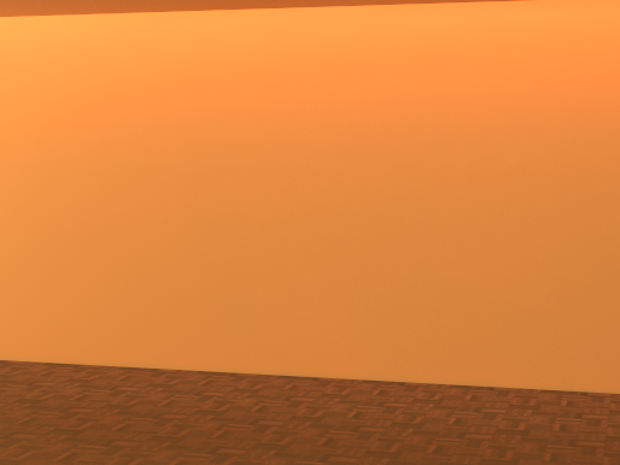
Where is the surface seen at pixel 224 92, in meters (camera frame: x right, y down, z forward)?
(-0.41, -0.68, 5.22)

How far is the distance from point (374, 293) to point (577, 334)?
0.96 metres

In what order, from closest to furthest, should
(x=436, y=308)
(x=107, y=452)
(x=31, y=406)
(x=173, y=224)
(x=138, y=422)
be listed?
(x=107, y=452) < (x=138, y=422) < (x=31, y=406) < (x=436, y=308) < (x=173, y=224)

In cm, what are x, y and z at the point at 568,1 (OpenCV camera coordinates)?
(116, -103, 470)

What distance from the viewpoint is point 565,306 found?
4.80 m

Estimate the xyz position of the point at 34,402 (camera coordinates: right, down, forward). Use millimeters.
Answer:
(-1186, 736, 4732)

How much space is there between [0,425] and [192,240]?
4.51ft

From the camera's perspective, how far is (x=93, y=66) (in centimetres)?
542

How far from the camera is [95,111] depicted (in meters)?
5.43

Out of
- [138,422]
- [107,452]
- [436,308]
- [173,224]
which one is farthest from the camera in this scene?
[173,224]

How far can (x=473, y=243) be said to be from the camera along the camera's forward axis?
4.91 metres

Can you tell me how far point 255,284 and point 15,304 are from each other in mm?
1321

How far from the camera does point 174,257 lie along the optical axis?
536cm

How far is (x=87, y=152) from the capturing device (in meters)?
5.46

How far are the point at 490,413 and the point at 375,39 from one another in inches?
70.9

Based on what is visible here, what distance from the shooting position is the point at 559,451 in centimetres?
387

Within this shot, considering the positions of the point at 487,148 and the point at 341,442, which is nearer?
the point at 341,442

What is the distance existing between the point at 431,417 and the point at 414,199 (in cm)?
109

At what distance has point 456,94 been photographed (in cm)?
488

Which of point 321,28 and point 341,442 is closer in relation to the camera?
point 341,442

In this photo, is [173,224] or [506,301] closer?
[506,301]

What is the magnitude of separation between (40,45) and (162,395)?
194 cm

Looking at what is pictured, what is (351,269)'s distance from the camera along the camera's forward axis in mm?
5091
